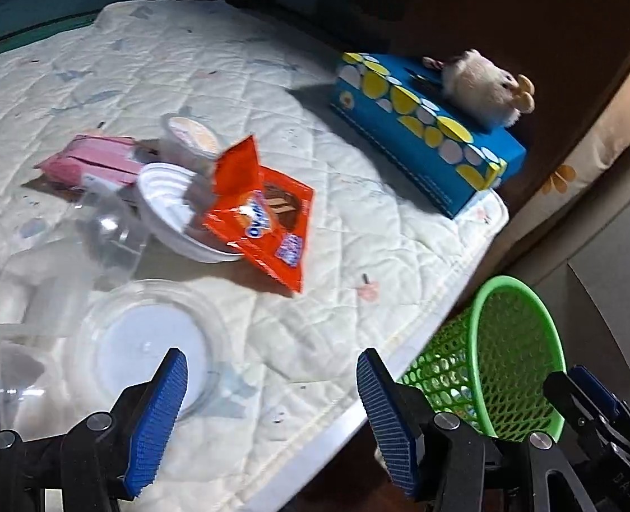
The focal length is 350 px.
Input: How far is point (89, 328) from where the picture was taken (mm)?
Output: Depth: 185 millimetres.
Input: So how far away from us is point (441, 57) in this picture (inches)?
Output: About 16.8 inches.
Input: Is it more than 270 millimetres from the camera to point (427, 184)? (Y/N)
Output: Y.
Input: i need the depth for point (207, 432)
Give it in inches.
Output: Maybe 6.9 inches.
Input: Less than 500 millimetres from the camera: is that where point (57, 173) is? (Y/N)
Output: Y.
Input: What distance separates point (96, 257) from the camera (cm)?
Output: Somewhere near 21.4 centimetres.
